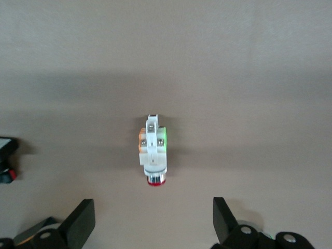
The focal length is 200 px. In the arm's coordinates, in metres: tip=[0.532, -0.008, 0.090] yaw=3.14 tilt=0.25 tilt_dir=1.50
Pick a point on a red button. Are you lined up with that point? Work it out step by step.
Red button: pixel (154, 149)
Going straight down, the gripper lands at: (159, 162)
Gap right in the picture: about -0.005 m
Gap up in the picture: about 0.016 m
Picture right, in the arm's axes = (cos(yaw), sin(yaw)) = (cos(3.14), sin(3.14)) = (-1.000, 0.002)
Picture up, in the arm's axes = (-sin(yaw), cos(yaw)) = (-0.002, -1.000)
Move = gap right * picture right + gap up * picture up = -0.005 * (-1.000, 0.002) + 0.016 * (-0.002, -1.000) = (0.005, -0.016) m
Target = tip + move = (0.532, -0.008) + (0.005, -0.016) = (0.537, -0.024) m
Distance to move = sqrt(0.005^2 + (-0.016)^2) = 0.017 m
Lined up (within 0.02 m)? 0.017 < 0.02, so yes
